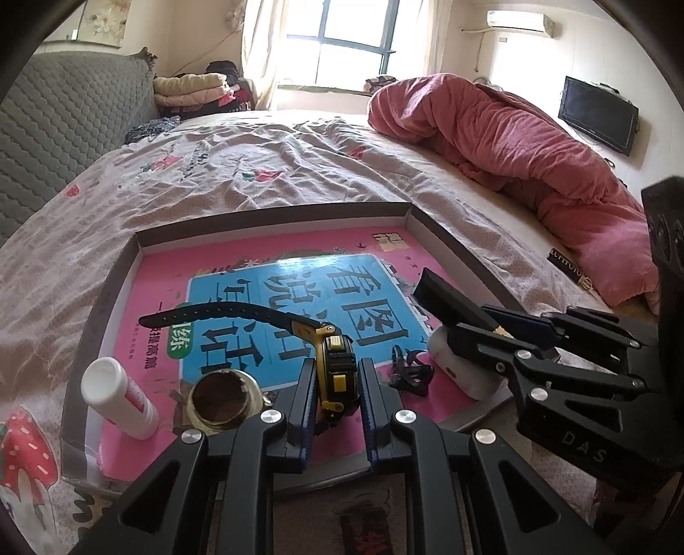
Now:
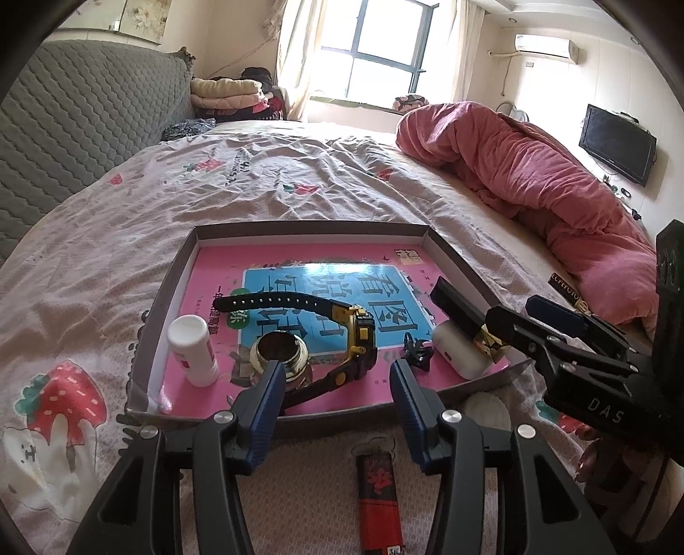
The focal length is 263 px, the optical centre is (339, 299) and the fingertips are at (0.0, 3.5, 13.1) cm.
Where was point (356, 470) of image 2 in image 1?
[341, 532]
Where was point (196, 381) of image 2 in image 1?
[134, 434]
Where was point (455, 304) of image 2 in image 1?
[447, 303]
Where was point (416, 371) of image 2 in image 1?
[409, 397]
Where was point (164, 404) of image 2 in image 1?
[103, 463]
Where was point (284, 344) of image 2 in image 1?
[224, 391]
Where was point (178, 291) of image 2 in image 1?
[115, 314]
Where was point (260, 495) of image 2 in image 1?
out of view
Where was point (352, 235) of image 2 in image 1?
[320, 221]
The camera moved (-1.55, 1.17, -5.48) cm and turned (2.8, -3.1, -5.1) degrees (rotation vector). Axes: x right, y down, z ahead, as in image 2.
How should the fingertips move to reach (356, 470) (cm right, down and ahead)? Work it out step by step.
Same point in image 1: (341, 532)
Lens distortion: too large to triangulate
Depth: about 13.9 cm
Right of the camera: about 1.0 cm
Down from the camera: about 10.7 cm
From the fingertips = (right, down, depth) - fingertips = (1.0, 10.7, 13.9) - (0.0, 3.5, 13.1) = (1.0, 7.2, 0.8) cm
Would closing now pinch that exact spot? no
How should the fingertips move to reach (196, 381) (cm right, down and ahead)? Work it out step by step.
Same point in image 1: (134, 434)
Lens distortion: too large to triangulate
Depth: about 15.0 cm
Right of the camera: about -9.5 cm
Down from the camera: about 5.5 cm
From the fingertips = (right, down, depth) - fingertips = (-9.5, 5.5, 15.0) - (0.0, 3.5, 13.1) = (-9.5, 2.0, 1.9) cm
Would closing now pinch that exact spot? no
